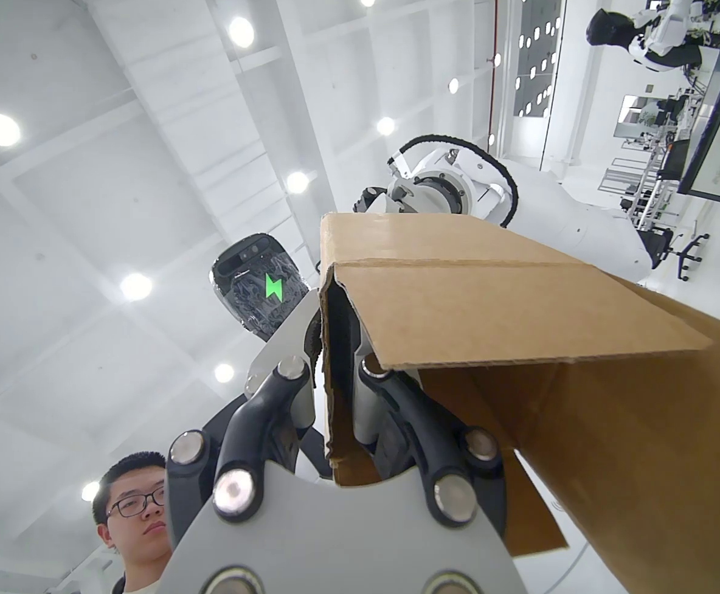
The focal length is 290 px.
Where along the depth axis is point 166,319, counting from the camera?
309.4 cm or so.

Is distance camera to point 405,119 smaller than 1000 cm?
yes

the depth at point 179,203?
Looks like 280.0 cm.

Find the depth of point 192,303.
320.4 cm from the camera.

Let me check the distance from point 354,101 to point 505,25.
I get 373.1 cm.

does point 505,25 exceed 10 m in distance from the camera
no

